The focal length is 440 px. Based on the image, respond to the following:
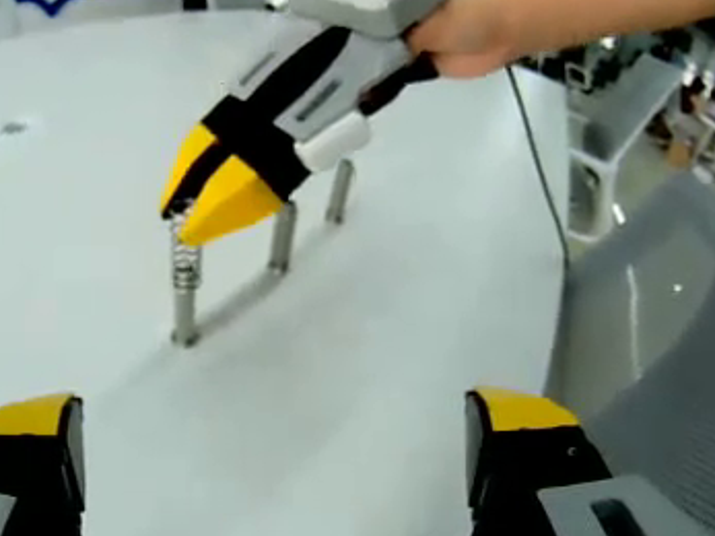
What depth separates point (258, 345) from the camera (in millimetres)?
269

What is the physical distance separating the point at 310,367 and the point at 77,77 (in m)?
0.621

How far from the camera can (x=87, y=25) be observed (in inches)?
32.79

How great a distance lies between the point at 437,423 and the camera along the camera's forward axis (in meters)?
0.257

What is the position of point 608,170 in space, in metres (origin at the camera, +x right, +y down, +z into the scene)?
(0.677, -0.219, 1.000)

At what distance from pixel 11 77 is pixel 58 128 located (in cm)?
27.5

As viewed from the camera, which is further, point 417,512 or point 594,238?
point 594,238

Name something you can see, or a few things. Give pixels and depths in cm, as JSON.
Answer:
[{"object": "small spring", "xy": [186, 269], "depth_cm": 21.6}]

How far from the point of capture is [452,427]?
0.257 meters

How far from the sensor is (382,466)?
0.743 ft

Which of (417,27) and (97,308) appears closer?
(417,27)

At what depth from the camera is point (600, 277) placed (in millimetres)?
373

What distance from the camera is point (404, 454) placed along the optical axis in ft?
0.773

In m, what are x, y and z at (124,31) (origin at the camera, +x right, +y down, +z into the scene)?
(-0.548, -0.563, 0.829)

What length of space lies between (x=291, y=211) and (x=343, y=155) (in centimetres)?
11.6

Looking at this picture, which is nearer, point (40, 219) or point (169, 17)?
point (40, 219)

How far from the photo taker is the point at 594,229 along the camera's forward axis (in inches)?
44.76

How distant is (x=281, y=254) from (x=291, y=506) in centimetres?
18.0
